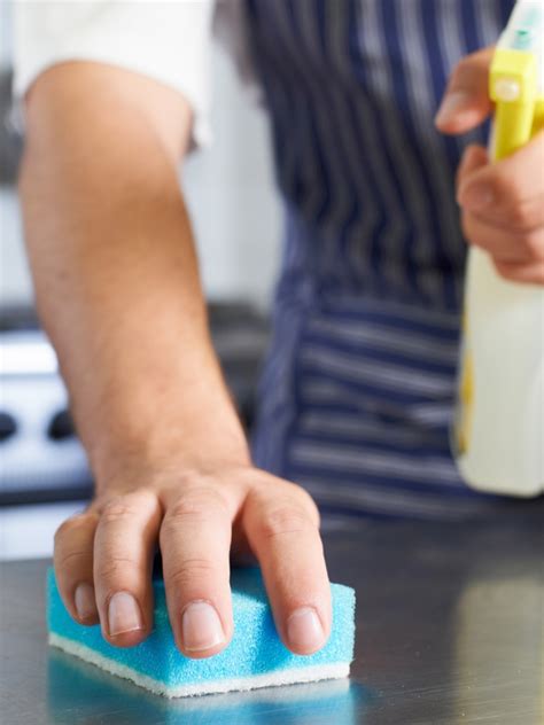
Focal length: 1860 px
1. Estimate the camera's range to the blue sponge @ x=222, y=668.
The camera is 70.4 centimetres from the blue sponge @ x=222, y=668.
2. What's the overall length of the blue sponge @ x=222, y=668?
Around 11.6 centimetres long.
